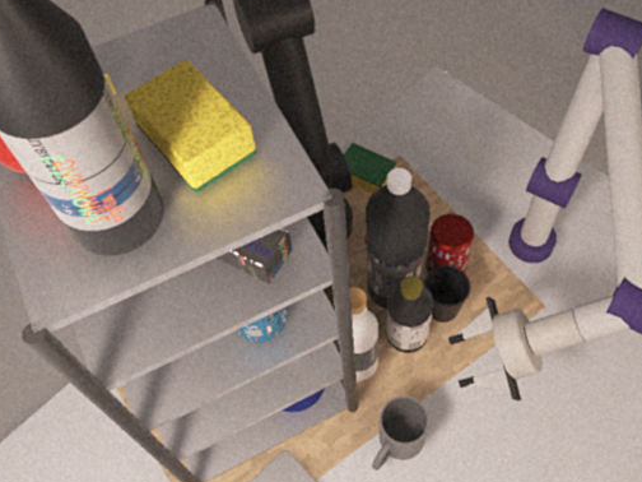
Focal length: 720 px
Could you estimate how far the cup located at 447,291 is from the camera? No need to be exact.
=> about 45 inches
So which is further, the can located at 450,241 or the sponge located at 367,167?
=> the sponge
does point 599,356 exceed 18 inches in distance from the camera
(yes/no)
=> yes
i need the depth for the bottle located at 409,315
No need to be exact.
=> about 40 inches
Which sits in front relative to the camera, point 161,380 or point 324,413?
=> point 161,380
what depth is point 134,72 at
No need to be exact.
=> about 27 inches
Taking depth into account, what's the distance between point 161,380 and the cup located at 447,291? No need to be exact.
=> about 20 inches
Is point 342,170 in excess of 90 inches from the lens? (yes/no)
=> no
